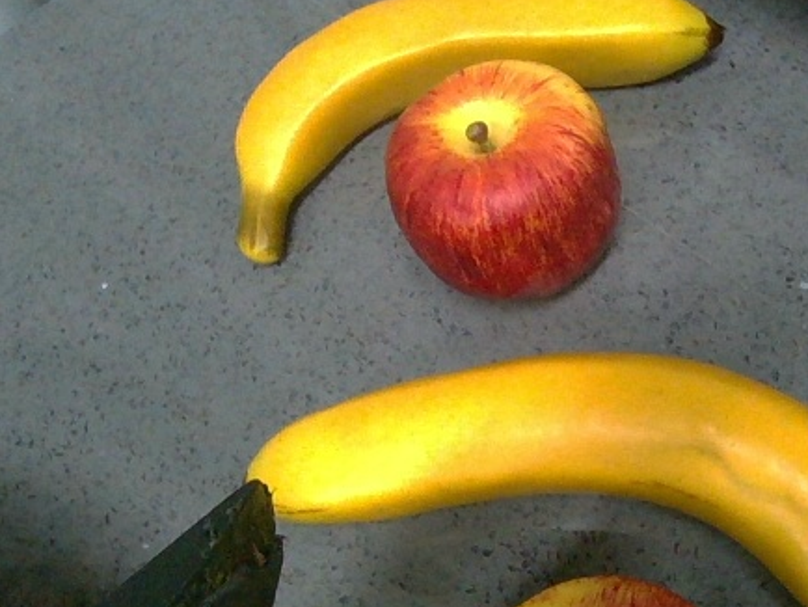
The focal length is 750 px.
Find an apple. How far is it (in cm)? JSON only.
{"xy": [505, 190], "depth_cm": 20.1}
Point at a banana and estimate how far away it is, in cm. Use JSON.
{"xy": [611, 32], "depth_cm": 26.2}
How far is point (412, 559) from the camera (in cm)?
21.9
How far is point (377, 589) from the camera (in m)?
0.217
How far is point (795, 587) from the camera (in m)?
0.179
